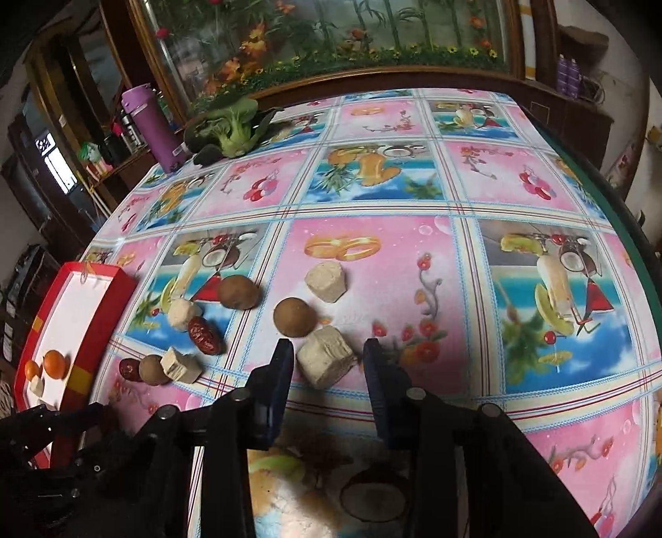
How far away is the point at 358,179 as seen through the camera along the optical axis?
219mm

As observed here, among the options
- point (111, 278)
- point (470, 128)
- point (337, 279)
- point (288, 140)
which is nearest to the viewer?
point (337, 279)

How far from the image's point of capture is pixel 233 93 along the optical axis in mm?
951

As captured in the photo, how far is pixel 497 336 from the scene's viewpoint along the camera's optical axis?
11.0 cm

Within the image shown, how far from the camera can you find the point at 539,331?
0.337ft

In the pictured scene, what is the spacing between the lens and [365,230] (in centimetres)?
17.6

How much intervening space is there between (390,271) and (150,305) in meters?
0.199

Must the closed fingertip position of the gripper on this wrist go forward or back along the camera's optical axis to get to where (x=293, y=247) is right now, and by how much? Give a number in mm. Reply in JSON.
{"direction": "forward", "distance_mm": 53}

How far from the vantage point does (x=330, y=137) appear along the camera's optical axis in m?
0.301

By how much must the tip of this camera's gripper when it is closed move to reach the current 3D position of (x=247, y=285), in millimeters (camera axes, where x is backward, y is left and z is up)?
(-18, 49, 33)

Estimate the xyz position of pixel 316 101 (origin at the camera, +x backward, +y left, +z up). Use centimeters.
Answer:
(-39.9, 2.2, 33.9)

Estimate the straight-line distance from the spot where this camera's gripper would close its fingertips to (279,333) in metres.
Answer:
0.032

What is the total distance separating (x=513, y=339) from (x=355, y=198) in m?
0.157

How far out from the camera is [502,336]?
10.9 cm

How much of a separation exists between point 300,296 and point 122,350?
170 millimetres

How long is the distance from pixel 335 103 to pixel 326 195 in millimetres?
280

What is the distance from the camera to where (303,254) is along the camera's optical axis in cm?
17.6

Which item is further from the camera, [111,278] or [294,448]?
[111,278]

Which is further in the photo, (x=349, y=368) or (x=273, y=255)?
(x=273, y=255)

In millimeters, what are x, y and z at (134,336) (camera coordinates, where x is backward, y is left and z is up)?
(-168, 166, -48)

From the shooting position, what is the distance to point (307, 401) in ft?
0.379

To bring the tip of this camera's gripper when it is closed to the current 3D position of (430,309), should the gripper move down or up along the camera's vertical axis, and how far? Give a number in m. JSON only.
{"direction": "up", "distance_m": 0.020}

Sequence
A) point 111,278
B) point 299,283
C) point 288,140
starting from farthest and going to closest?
point 288,140 > point 111,278 > point 299,283

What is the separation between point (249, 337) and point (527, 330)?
0.161m

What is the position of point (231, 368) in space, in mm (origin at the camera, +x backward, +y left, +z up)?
(-135, 56, -52)

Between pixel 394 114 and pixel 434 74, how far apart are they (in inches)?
32.44
